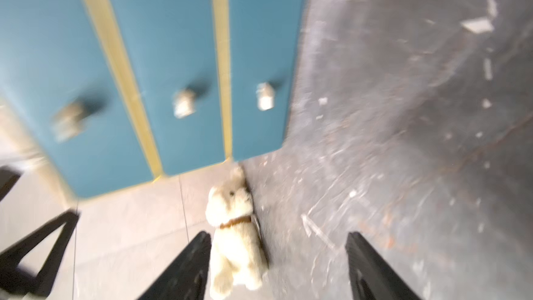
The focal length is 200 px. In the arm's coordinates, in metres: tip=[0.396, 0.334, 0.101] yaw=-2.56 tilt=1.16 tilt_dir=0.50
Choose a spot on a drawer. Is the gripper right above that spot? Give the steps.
Drawer: at (53, 65)
Where the gripper would land: (405, 191)
Error right in the picture ≈ -0.117 m
Error up in the picture ≈ 0.065 m
Picture right, in the arm's axes = (cos(yaw), sin(yaw)) = (cos(-2.56), sin(-2.56)) = (-0.836, -0.549)
Picture up, in the arm's axes = (-sin(yaw), cos(yaw)) = (0.549, -0.836)
Move = error right × picture right + error up × picture up = -0.117 × (-0.836, -0.549) + 0.065 × (0.549, -0.836) = (0.133, 0.010) m
New position = tip + move = (0.396, 0.334) + (0.133, 0.010) = (0.529, 0.344) m
Length of the move = √(0.133² + 0.010²) = 0.133 m
Lined up (within 0.02 m)? 0.133 ≥ 0.02, so no
